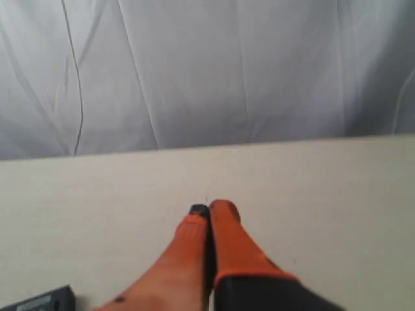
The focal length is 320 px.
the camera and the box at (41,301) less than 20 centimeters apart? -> nope
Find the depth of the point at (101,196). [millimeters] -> Somewhere near 581 millimeters.
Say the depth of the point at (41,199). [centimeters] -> Looks like 59.8 centimeters.
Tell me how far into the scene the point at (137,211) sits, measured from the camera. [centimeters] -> Roughly 53.2 centimeters.
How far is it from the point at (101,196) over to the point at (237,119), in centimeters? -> approx 35.2 centimeters
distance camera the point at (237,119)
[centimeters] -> It's 75.8 centimeters away.
